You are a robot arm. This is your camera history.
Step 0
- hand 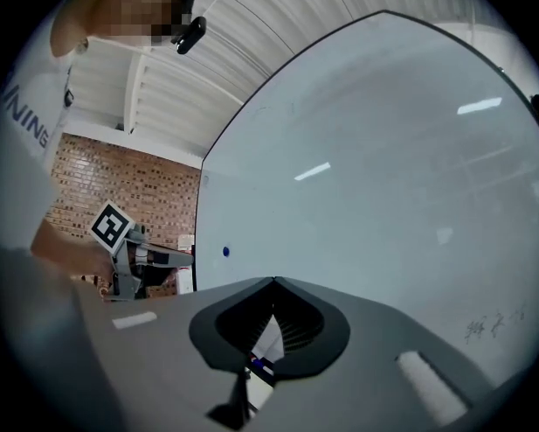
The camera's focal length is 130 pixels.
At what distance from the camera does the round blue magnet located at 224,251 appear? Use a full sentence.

The range from the camera to the round blue magnet located at 224,251 is 40.0 centimetres.

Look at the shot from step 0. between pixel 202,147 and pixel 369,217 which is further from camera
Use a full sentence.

Comparing how far pixel 202,147 and pixel 369,217 are from the camera, the farther is pixel 202,147.

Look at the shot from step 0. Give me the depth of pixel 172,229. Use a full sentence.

The camera sees pixel 172,229 at a depth of 181.6 centimetres.

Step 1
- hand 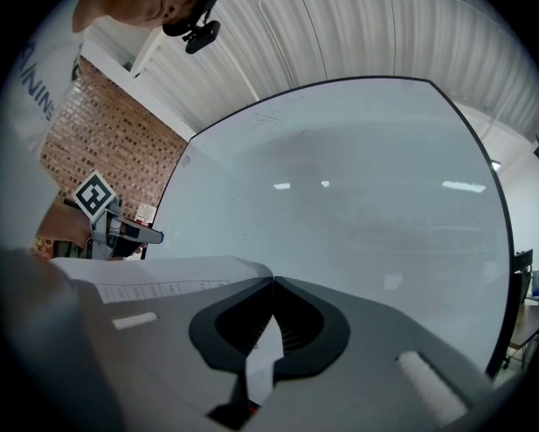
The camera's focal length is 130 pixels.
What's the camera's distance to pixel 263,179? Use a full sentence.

The photo places pixel 263,179 at a depth of 27.3 centimetres.

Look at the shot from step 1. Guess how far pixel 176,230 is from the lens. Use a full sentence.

From the lens, pixel 176,230 is about 40.2 centimetres away.

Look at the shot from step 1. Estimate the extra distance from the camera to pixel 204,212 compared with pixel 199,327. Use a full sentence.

Seen from the camera, pixel 204,212 lies further off than pixel 199,327 by about 29.9 centimetres.

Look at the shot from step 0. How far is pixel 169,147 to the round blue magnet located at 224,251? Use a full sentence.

In the real scene, pixel 169,147 and the round blue magnet located at 224,251 are separated by 266.3 centimetres, point to point.

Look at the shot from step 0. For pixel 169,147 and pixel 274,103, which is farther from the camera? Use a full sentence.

Comparing pixel 169,147 with pixel 274,103, the object at greater depth is pixel 169,147.

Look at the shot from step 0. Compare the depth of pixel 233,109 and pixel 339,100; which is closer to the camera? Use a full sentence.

Pixel 233,109 and pixel 339,100 differ in depth, and the closer of them is pixel 339,100.

